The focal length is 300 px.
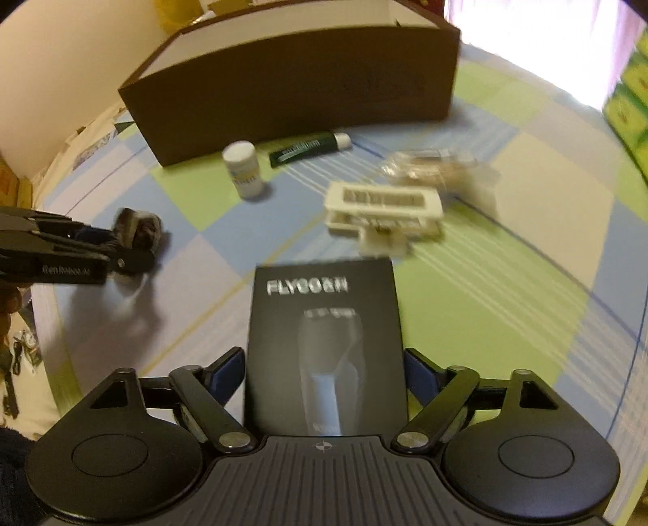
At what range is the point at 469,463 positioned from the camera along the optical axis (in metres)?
0.046

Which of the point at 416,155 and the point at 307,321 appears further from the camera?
the point at 416,155

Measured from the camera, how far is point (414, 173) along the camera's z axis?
207 millimetres

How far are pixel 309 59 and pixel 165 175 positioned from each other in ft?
0.638

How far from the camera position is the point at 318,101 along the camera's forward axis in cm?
25.6

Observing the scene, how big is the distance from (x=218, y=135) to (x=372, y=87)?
162 mm

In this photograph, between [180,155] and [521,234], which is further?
[180,155]

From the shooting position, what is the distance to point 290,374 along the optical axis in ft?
0.370

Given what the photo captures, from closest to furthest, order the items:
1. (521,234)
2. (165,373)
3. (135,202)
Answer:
(165,373) → (521,234) → (135,202)

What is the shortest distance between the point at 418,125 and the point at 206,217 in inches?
9.18

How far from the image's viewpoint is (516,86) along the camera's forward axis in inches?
12.80

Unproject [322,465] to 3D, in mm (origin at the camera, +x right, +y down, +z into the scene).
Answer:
(0, 36, 50)

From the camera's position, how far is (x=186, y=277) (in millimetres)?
219

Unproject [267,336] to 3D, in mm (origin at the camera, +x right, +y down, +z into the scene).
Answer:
(-23, 23, 121)

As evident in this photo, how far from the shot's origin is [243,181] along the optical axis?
9.17 inches

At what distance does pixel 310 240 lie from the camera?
8.82 inches

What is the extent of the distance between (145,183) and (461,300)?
33.2 cm

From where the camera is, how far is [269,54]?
20.2 cm

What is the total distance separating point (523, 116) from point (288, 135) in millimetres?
301

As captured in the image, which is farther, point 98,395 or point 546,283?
point 546,283

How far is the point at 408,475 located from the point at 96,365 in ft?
0.816

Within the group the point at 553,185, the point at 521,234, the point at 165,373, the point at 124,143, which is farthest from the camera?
the point at 124,143

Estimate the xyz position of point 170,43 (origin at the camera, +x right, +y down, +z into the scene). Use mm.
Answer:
(-215, -334, 287)
